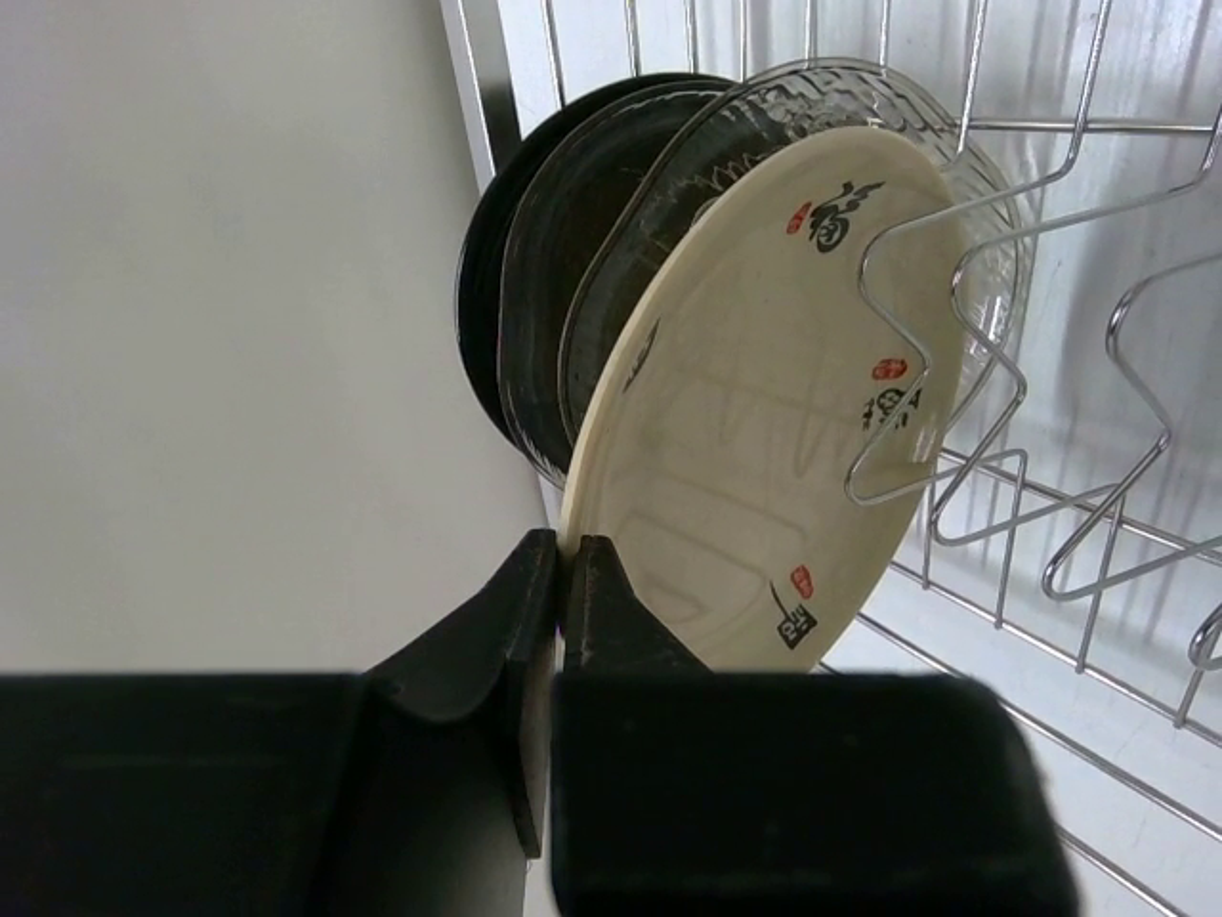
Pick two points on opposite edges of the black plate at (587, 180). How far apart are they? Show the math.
True size ≈ 10.9 cm
Opposite edges: (508, 418), (649, 88)
Size in pixels = √((649 - 508)² + (418 - 88)²) = 359 px
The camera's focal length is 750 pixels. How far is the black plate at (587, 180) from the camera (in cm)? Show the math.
Distance from the camera = focal length × true size / size in pixels = 750 × 10.9 / 359 = 22.8 cm
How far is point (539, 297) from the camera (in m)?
0.226
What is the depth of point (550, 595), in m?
0.125
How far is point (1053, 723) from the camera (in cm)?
29.8
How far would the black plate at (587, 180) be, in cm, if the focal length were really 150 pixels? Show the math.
Distance from the camera = focal length × true size / size in pixels = 150 × 10.9 / 359 = 4.6 cm
